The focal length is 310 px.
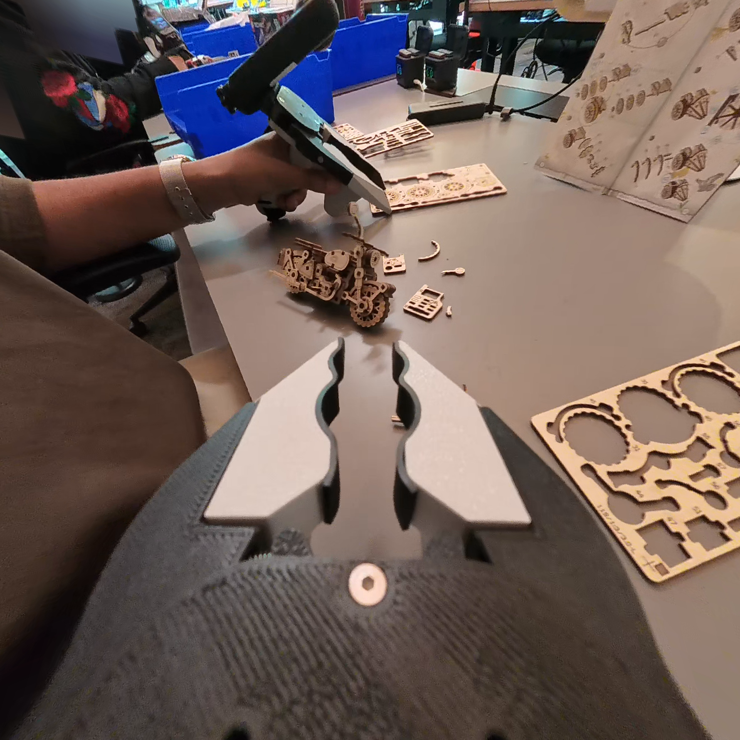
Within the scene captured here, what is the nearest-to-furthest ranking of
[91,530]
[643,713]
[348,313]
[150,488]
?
[643,713], [91,530], [150,488], [348,313]

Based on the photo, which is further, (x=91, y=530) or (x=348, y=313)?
(x=348, y=313)

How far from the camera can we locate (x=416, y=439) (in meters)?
0.082

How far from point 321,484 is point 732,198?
49.2cm

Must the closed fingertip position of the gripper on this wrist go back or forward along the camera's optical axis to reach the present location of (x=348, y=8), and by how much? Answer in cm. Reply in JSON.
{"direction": "forward", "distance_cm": 75.7}

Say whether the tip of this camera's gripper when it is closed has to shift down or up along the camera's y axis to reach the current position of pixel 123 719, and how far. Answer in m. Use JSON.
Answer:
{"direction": "down", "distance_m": 0.057}

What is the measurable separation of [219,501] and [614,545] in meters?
0.185

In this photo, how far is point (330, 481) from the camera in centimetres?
7.1

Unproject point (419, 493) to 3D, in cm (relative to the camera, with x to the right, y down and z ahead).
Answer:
(1.1, 2.8, 6.9)

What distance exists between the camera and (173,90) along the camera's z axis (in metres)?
0.616

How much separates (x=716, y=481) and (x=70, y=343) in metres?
0.397

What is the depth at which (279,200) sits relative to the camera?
1.206 ft

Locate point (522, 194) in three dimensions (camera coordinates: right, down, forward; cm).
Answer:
(18.1, -20.9, 37.0)

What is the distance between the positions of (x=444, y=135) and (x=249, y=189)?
367mm

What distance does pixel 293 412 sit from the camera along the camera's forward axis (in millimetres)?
90

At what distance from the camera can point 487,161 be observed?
43.8cm

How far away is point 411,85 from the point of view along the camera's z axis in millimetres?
728

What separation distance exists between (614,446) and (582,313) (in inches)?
4.52

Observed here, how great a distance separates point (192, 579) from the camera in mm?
54

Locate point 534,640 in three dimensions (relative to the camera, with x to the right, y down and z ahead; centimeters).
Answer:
(2.3, 3.8, 4.4)

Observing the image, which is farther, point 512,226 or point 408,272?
point 512,226

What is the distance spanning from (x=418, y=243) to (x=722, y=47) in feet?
0.963

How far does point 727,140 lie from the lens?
0.271 m

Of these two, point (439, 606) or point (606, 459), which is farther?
point (606, 459)

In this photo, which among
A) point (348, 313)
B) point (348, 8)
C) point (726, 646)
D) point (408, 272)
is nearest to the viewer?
point (726, 646)

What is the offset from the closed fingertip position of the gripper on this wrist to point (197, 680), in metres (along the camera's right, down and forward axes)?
(-0.023, 0.055, -0.112)

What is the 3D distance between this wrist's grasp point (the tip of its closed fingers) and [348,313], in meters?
0.134
